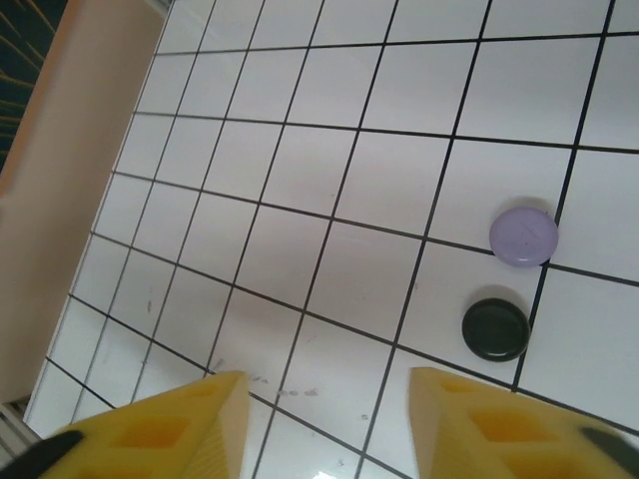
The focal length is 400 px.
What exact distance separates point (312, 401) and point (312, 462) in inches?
2.12

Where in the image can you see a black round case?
(496, 330)

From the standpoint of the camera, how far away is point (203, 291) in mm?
474

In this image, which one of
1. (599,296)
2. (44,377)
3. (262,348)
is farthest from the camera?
(44,377)

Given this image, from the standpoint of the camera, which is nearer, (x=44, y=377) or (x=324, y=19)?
(x=324, y=19)

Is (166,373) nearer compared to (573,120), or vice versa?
(573,120)

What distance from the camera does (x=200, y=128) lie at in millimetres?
540

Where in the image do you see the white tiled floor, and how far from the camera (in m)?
(301,170), 0.444 m

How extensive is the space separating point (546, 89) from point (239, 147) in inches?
13.31

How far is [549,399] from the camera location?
292mm

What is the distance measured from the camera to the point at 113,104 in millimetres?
650

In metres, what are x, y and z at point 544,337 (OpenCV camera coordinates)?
(0.174, 0.073, 0.301)

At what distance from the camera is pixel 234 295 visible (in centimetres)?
45.1

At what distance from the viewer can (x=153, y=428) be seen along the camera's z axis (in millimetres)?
70

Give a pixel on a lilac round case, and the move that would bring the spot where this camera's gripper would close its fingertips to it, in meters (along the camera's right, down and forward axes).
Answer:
[524, 237], offset (0.158, -0.040, 0.212)

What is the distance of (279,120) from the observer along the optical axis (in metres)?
0.475

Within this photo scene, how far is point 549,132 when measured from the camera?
0.331m

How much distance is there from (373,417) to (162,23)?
729mm

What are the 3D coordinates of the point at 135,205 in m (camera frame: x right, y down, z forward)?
(-0.268, -0.056, 0.571)

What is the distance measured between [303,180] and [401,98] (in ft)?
0.442
